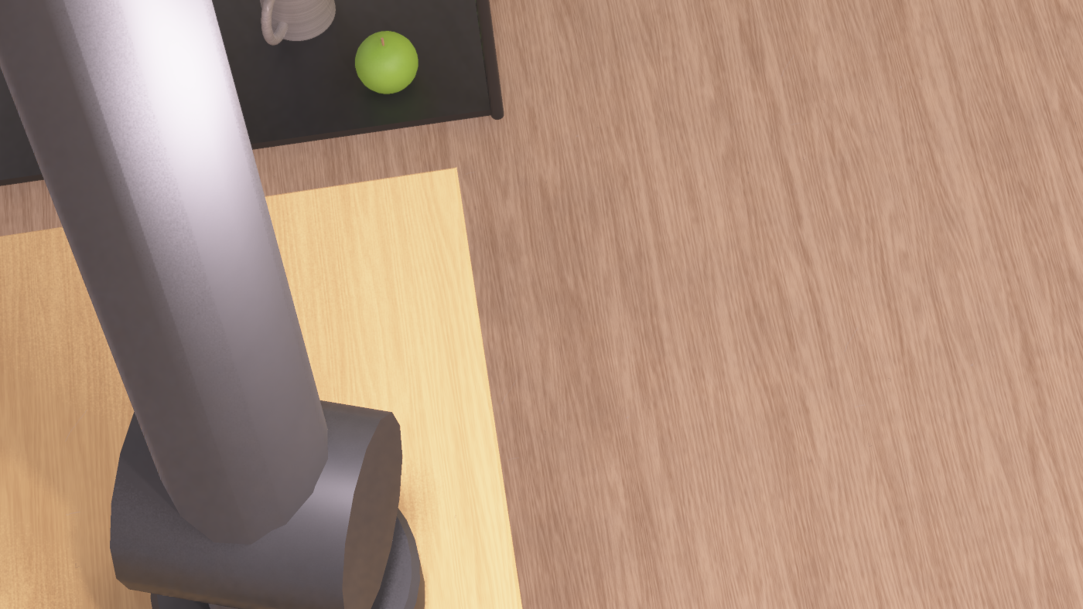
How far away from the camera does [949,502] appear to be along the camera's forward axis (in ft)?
8.08

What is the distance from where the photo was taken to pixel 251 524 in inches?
52.24

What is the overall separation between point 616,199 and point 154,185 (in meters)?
1.59

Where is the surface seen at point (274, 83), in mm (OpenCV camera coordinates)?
(-261, -217, 2740)

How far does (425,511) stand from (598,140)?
47.55 inches

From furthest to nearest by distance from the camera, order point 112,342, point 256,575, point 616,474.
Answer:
1. point 616,474
2. point 256,575
3. point 112,342

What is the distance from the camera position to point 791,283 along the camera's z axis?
2.59m

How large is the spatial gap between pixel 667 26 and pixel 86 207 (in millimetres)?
1701

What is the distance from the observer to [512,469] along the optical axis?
8.234 ft

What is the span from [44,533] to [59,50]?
1.878 feet

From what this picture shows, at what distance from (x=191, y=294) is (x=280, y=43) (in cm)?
163.6

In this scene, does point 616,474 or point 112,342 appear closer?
point 112,342

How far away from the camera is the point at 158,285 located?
114.2cm

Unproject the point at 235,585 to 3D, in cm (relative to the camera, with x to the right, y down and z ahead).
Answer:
(-14.8, 13.6, 135.9)

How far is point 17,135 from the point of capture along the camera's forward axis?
2.73 m

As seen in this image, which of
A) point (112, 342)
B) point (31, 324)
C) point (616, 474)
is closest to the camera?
point (112, 342)

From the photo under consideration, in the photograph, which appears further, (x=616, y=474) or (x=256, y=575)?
(x=616, y=474)

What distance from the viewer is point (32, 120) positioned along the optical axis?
106.2cm

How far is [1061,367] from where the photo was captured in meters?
2.53

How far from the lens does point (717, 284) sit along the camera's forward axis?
2598 mm

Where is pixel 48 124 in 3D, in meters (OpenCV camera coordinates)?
(-0.186, -0.068, 1.056)

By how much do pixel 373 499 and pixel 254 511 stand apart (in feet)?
0.26

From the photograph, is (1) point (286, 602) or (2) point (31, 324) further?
(2) point (31, 324)
